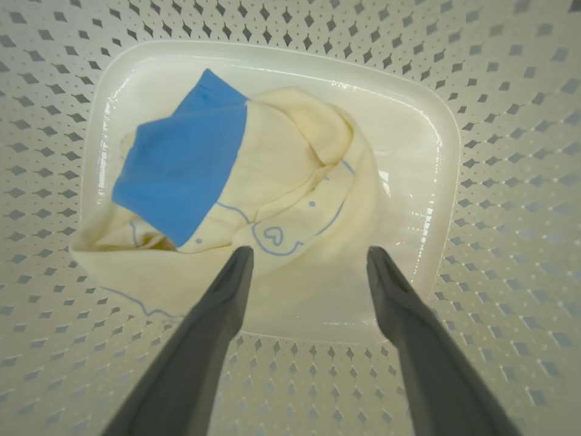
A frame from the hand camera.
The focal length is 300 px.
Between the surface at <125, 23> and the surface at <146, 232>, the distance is 12.9 cm.
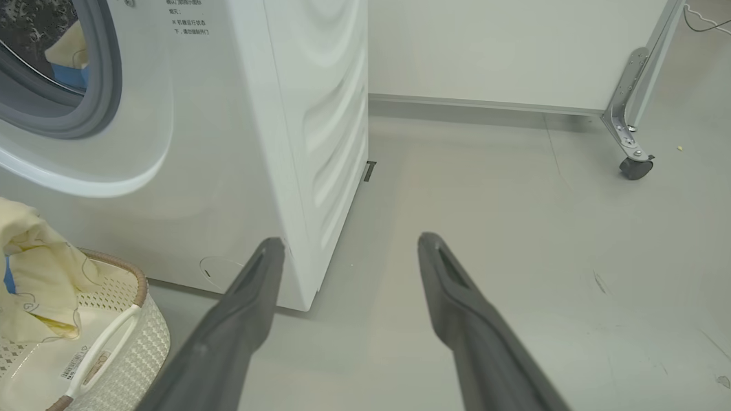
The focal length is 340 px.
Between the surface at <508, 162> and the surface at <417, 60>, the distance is 33.4 cm.
